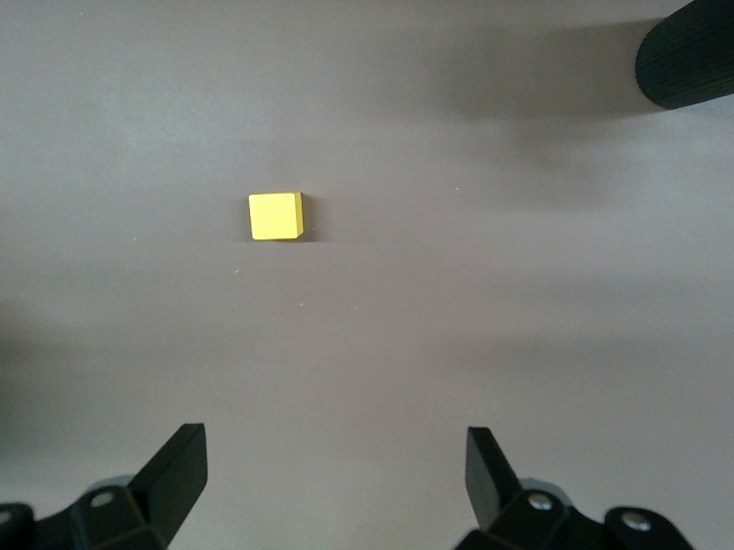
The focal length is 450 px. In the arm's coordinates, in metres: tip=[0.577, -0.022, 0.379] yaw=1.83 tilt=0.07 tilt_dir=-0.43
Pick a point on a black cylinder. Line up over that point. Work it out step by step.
Black cylinder: at (688, 52)
Going straight down, the gripper lands at: (372, 272)
Offset right in the picture ≈ 0.279 m
Offset up in the picture ≈ 0.209 m
Picture right, in the arm's axes = (cos(yaw), sin(yaw)) = (cos(1.83), sin(1.83)) = (-0.256, 0.967)
Picture up, in the arm's axes = (-sin(yaw), cos(yaw)) = (-0.967, -0.256)
Move = offset right × picture right + offset up × picture up = 0.279 × (-0.256, 0.967) + 0.209 × (-0.967, -0.256) = (-0.274, 0.216) m
Target = tip + move = (0.577, -0.022) + (-0.274, 0.216) = (0.303, 0.194) m
Distance to move = √((-0.274)² + 0.216²) = 0.349 m
Lined up already (within 0.02 m)? 0.349 ≥ 0.02, so no
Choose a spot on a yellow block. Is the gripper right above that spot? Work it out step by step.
Yellow block: at (278, 215)
Going straight down, the gripper lands at: (372, 272)
Offset right in the picture ≈ -0.099 m
Offset up in the picture ≈ 0.071 m
Picture right, in the arm's axes = (cos(yaw), sin(yaw)) = (cos(1.83), sin(1.83)) = (-0.256, 0.967)
Picture up, in the arm's axes = (-sin(yaw), cos(yaw)) = (-0.967, -0.256)
Move = offset right × picture right + offset up × picture up = -0.099 × (-0.256, 0.967) + 0.071 × (-0.967, -0.256) = (-0.043, -0.114) m
Target = tip + move = (0.577, -0.022) + (-0.043, -0.114) = (0.534, -0.136) m
Distance to move = √((-0.043)² + (-0.114)²) = 0.122 m
Lined up (within 0.02 m)? 0.122 ≥ 0.02, so no
